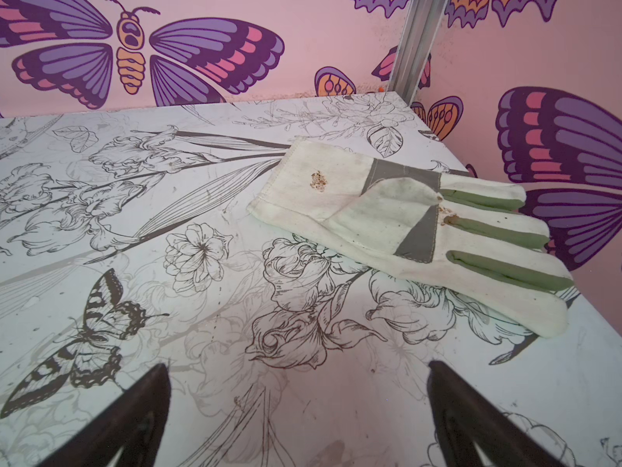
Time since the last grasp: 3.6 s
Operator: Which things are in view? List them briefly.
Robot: Work glove, floral-print surface, pink butterfly-patterned walls, metal corner post, two dark gripper fingers
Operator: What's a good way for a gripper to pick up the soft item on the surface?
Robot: Pinch a fold of the fabric
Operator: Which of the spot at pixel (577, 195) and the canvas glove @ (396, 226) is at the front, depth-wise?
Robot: canvas glove @ (396, 226)
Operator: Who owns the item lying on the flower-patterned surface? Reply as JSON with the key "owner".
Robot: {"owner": "can't tell from the photo"}
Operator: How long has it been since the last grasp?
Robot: It has been 3.6 seconds since the last grasp.
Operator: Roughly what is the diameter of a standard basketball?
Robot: About 24 cm
